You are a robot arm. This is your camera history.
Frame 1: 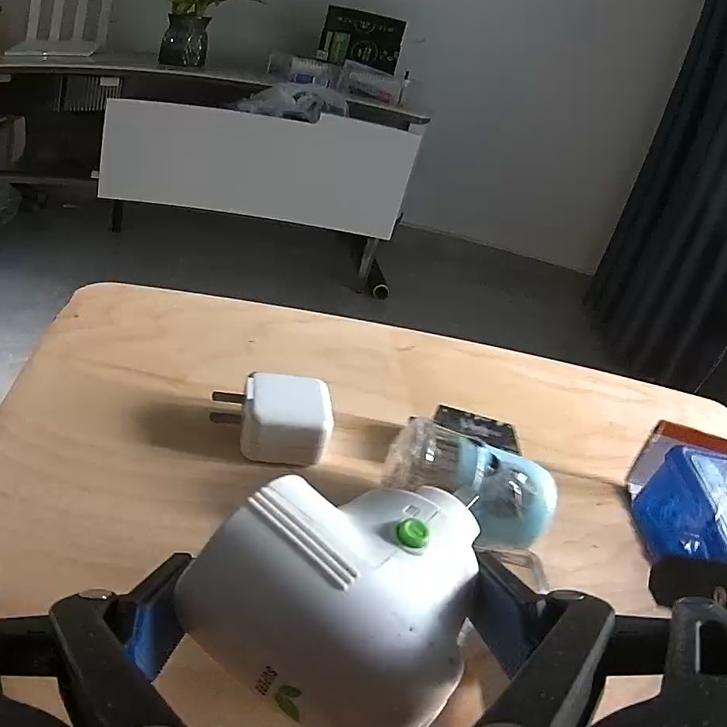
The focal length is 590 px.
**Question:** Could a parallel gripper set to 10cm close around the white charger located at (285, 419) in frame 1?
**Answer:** yes

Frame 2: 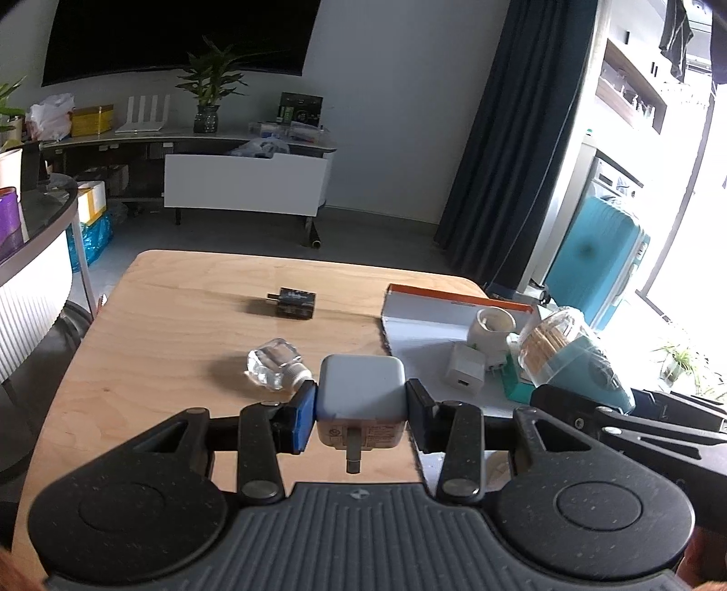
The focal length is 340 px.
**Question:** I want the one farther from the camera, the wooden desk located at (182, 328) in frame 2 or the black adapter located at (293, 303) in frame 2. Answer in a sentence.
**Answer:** Of the wooden desk located at (182, 328) in frame 2 and the black adapter located at (293, 303) in frame 2, the more distant from the viewpoint is the black adapter.

